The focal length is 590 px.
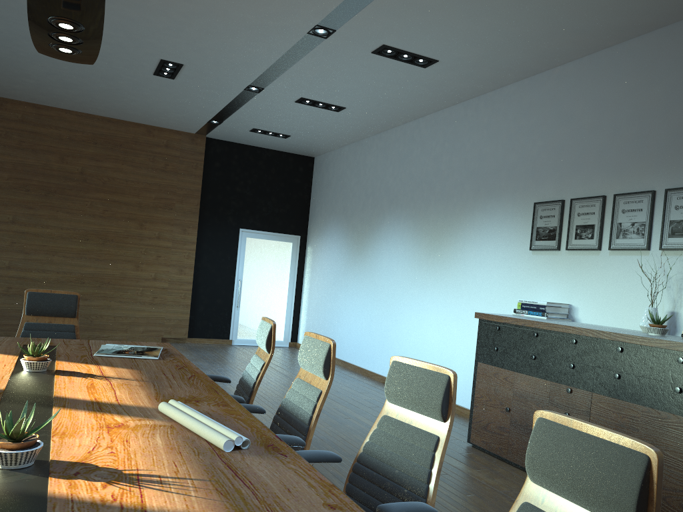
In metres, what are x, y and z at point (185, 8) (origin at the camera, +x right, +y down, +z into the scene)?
(-1.40, -2.47, 5.31)

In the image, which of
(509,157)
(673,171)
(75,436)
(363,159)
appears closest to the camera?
(75,436)

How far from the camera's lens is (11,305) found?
366 inches

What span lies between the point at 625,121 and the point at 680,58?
0.61 metres

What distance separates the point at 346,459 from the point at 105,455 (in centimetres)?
303

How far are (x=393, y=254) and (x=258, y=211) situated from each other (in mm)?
3603

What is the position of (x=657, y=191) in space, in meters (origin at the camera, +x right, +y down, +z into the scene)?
(2.54, -0.74, 4.74)

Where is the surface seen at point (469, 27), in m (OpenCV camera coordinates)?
(1.12, -2.23, 5.16)

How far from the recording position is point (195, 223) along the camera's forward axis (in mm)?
10460

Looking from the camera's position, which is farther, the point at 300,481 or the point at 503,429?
the point at 503,429

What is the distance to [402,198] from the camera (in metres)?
8.34

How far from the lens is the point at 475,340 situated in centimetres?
665

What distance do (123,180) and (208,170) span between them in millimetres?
1473

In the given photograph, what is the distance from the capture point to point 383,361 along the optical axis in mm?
8437

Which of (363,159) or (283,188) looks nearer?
(363,159)

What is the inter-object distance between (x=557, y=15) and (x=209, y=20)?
10.1 ft

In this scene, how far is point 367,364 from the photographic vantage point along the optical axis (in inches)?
350

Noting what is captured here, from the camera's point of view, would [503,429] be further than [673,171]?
Yes

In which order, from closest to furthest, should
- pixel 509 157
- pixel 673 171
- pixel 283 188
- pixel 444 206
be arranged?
1. pixel 673 171
2. pixel 509 157
3. pixel 444 206
4. pixel 283 188

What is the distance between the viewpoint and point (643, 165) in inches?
192

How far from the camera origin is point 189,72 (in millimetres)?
7079

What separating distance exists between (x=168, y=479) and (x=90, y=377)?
5.06 ft

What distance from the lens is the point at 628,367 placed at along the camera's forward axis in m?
4.01
